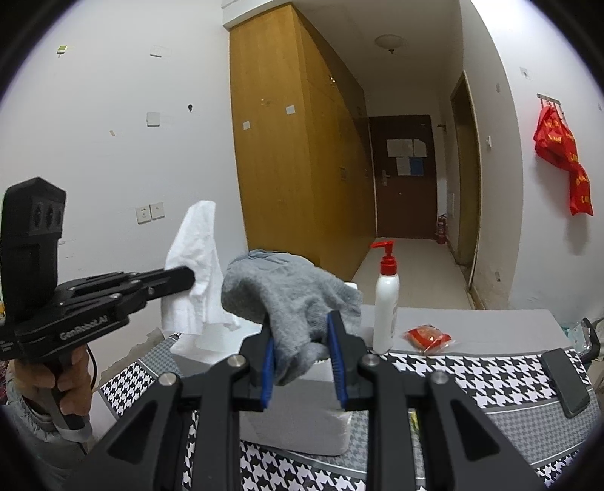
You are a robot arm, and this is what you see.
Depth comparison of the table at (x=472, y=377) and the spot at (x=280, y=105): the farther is the spot at (x=280, y=105).
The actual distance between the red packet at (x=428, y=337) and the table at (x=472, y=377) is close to 0.12 m.
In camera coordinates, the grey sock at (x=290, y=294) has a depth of 0.11 m.
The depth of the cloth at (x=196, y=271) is 0.17 m.
